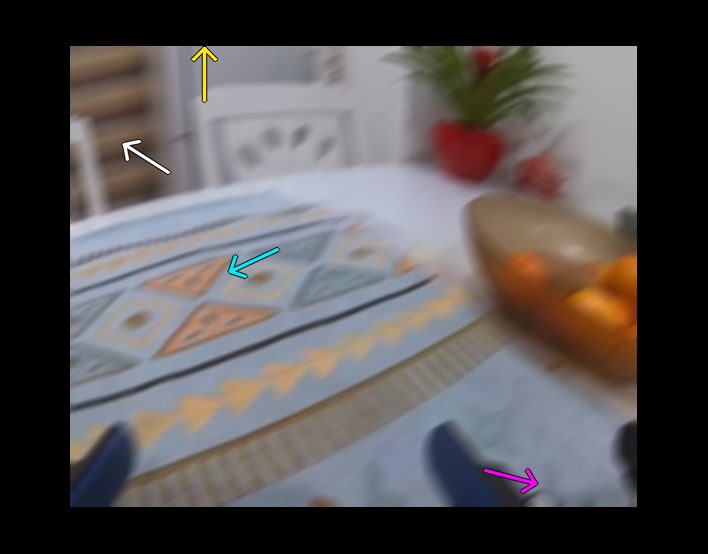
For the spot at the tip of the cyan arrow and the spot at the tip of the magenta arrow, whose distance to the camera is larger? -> The spot at the tip of the cyan arrow
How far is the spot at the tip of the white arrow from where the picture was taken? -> 137.6 cm
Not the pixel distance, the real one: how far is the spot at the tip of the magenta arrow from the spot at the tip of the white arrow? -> 181.7 cm
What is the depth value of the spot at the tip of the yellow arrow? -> 89.2 cm
